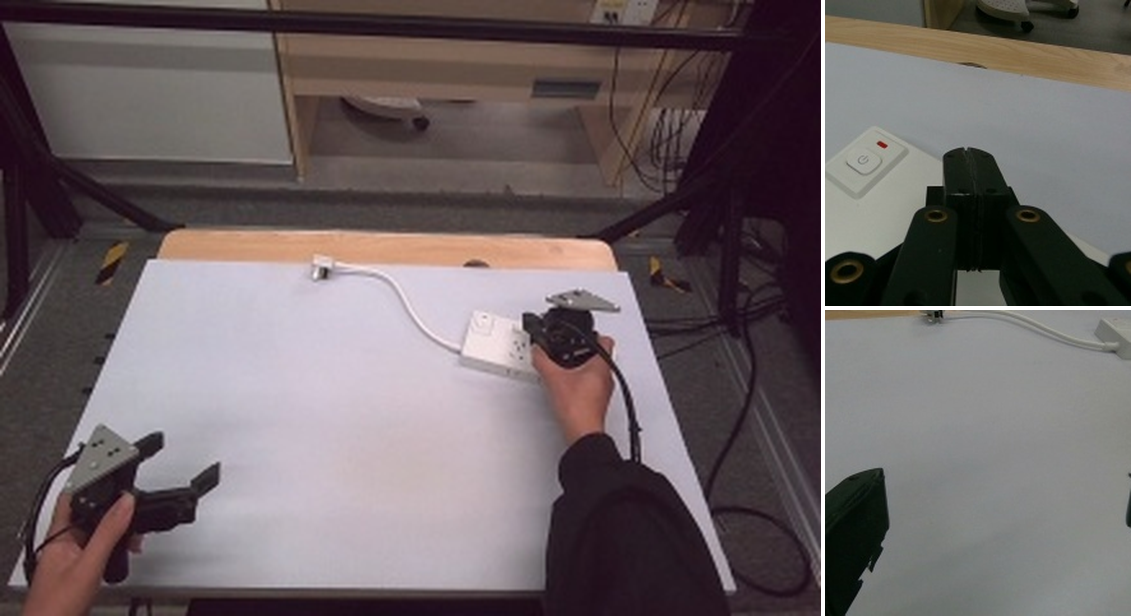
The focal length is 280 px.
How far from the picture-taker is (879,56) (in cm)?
25.0

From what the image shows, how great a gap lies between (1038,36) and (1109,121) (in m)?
1.556

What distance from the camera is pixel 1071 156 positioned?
0.183 m

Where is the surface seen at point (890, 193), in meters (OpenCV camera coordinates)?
(-0.042, 0.019, 0.127)

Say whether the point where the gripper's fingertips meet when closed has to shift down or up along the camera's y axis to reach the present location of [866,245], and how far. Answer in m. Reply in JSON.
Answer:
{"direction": "down", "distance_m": 0.030}

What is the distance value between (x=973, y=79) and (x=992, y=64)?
0.214 ft

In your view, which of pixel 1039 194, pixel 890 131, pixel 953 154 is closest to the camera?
pixel 953 154

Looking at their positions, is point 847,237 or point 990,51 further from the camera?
point 990,51

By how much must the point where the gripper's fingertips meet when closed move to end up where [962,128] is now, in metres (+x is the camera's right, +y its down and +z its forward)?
(-0.005, -0.026, 0.082)

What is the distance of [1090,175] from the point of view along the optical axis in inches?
6.84

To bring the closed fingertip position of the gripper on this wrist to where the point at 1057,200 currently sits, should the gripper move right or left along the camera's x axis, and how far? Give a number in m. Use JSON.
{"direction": "right", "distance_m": 0.050}

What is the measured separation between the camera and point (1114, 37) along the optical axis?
5.322 feet

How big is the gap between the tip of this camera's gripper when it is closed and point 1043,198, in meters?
0.067

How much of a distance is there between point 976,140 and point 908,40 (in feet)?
0.642

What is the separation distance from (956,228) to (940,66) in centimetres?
20.1

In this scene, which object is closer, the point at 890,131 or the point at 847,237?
the point at 847,237

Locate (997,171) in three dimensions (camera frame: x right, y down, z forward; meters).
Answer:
(0.006, 0.006, 0.093)

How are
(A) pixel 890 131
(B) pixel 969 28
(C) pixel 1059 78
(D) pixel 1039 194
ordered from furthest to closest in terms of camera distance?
1. (B) pixel 969 28
2. (C) pixel 1059 78
3. (A) pixel 890 131
4. (D) pixel 1039 194

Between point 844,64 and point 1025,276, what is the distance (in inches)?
9.70

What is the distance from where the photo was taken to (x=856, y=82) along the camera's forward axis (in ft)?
0.731

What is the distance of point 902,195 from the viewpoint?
4.99 inches

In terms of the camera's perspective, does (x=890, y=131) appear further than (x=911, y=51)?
No

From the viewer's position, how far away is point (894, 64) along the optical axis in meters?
0.243

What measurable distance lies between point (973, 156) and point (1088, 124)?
0.125 metres

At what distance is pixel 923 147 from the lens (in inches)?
7.07

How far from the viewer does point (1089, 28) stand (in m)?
1.683

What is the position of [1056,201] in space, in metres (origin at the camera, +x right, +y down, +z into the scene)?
(0.043, 0.027, 0.160)
